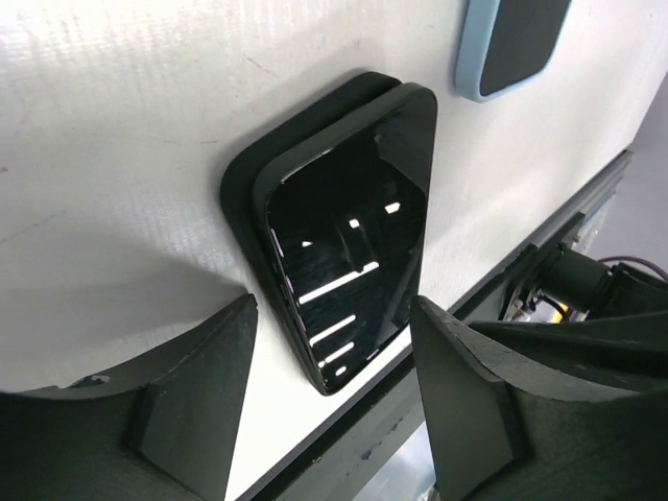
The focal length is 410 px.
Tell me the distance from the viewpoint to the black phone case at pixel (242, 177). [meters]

From where the picture was taken, the black phone case at pixel (242, 177) is about 0.114 meters away.

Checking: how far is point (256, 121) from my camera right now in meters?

Point (256, 121) has a depth from the camera of 0.116 meters.

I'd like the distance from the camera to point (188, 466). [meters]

Seen from the camera, point (188, 466) lies at a depth of 0.081 meters.

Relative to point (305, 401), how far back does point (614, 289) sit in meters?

Point (614, 289) is more remote from the camera than point (305, 401) by 0.208 meters.

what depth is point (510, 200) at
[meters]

Point (510, 200) has a depth from the camera of 0.315 meters.

